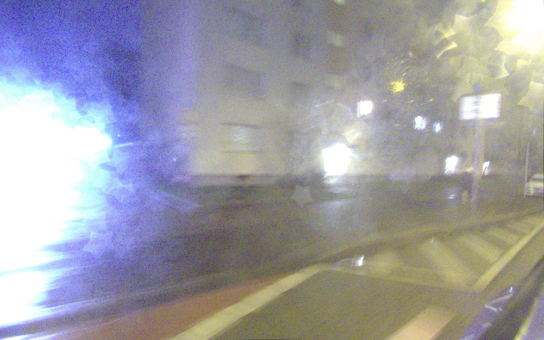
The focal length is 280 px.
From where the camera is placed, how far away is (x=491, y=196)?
15.3m

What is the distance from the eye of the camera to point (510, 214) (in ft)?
30.0

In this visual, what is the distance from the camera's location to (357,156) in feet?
65.6

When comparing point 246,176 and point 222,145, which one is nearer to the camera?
point 222,145

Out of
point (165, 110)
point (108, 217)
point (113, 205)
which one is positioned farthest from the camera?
point (165, 110)

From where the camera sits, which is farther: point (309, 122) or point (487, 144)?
point (487, 144)

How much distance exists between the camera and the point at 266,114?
15160 mm

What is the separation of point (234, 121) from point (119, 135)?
1346 centimetres

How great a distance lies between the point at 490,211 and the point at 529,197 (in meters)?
8.46

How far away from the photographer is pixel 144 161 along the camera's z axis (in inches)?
622

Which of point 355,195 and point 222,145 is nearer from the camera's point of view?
point 355,195

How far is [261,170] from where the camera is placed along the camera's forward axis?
15.2 meters

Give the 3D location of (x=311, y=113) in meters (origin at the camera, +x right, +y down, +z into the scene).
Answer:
(2.62, -3.16, 17.22)

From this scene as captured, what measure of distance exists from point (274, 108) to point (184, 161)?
18.3 ft

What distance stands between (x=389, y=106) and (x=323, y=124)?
772 centimetres

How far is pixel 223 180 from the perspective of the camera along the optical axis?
14.0 meters

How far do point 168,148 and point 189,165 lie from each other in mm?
3420

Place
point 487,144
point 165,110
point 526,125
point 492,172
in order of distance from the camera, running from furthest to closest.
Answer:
point 526,125 → point 492,172 → point 487,144 → point 165,110

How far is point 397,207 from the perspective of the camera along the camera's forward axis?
9823 mm

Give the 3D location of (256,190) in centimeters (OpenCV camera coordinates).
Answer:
(-48, 96, 1162)

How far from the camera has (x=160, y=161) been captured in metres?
17.6

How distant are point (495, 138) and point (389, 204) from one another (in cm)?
4608

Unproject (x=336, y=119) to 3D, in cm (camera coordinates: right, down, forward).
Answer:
(488, -328, 2023)
